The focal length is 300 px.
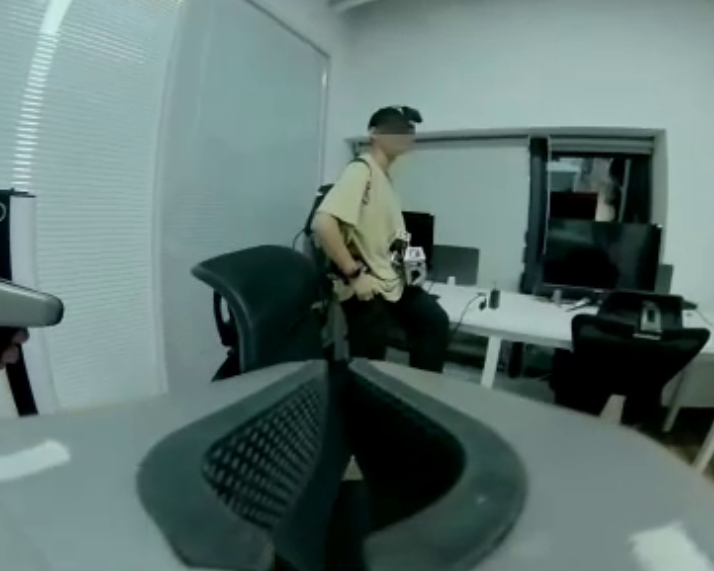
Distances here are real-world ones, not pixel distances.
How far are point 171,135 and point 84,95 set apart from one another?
40.0 cm

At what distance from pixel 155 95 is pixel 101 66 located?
25.5 cm

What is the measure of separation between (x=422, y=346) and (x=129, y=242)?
4.409 feet

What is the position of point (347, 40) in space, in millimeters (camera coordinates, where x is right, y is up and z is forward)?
(-54, 2004, 1940)

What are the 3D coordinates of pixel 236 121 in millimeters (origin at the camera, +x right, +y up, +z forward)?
(-628, 831, 1311)

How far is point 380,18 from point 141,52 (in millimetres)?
1932

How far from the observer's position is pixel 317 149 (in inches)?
76.25

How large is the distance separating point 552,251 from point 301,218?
1.541 metres

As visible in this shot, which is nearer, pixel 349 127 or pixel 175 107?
pixel 175 107

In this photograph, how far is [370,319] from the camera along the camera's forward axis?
137.6 centimetres

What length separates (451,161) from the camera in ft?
6.555

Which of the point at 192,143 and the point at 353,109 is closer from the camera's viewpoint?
the point at 192,143

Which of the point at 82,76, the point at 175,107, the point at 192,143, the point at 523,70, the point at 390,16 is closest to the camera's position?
the point at 82,76

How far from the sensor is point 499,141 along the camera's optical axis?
1.817 metres

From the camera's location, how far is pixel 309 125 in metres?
1.814

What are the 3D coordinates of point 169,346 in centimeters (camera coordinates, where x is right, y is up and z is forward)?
(-86.3, -31.9, 127.4)

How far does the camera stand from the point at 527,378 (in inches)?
84.09

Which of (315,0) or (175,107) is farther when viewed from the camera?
(315,0)

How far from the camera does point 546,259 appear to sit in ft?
4.981

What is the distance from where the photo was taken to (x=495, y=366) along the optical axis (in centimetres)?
136.2

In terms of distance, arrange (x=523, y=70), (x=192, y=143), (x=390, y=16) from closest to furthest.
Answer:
(x=192, y=143), (x=523, y=70), (x=390, y=16)

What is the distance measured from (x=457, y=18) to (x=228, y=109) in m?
1.782

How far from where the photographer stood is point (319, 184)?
2045 millimetres
